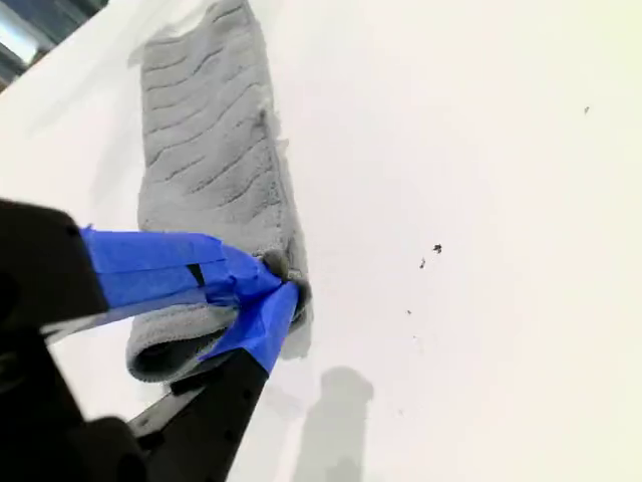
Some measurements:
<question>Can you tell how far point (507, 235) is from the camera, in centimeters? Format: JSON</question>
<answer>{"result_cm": 16.6}</answer>
